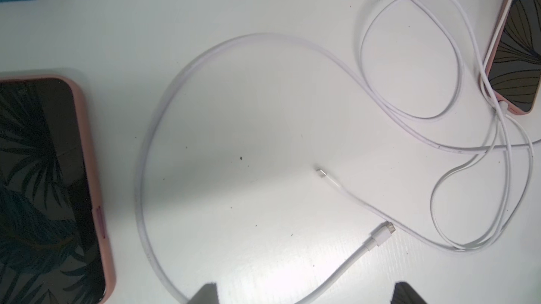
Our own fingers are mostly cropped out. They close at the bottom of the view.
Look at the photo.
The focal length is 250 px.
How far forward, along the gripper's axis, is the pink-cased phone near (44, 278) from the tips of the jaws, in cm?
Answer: About 4.8 centimetres along the axis.
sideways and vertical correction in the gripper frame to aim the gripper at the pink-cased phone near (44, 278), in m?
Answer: Go 0.169 metres left and 0.055 metres down.
